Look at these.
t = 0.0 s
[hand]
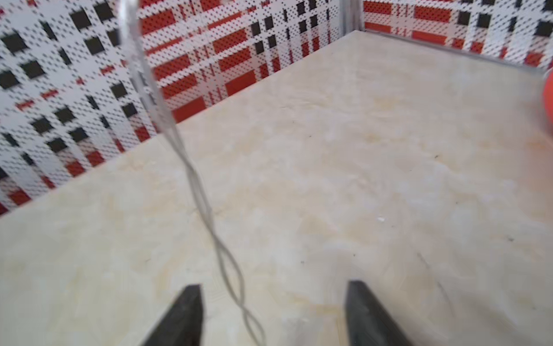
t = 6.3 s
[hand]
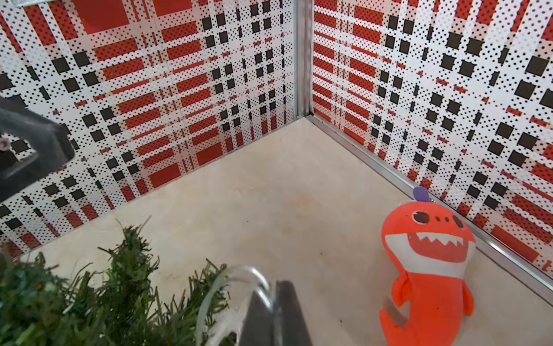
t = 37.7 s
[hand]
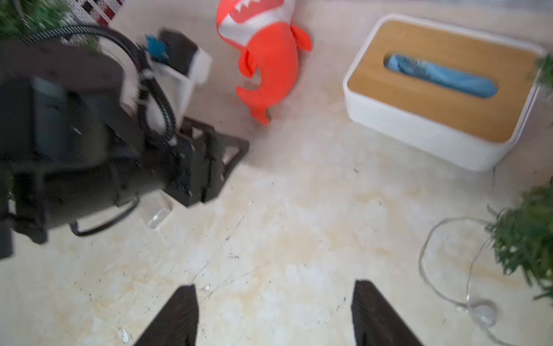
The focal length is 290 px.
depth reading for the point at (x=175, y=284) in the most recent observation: 38 cm
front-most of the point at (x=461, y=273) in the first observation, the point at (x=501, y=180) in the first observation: the point at (x=461, y=273) in the first observation
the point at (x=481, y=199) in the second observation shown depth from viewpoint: 55 cm
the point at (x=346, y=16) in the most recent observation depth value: 46 cm
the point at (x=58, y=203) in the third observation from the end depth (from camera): 38 cm
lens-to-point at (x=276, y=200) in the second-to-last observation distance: 60 cm
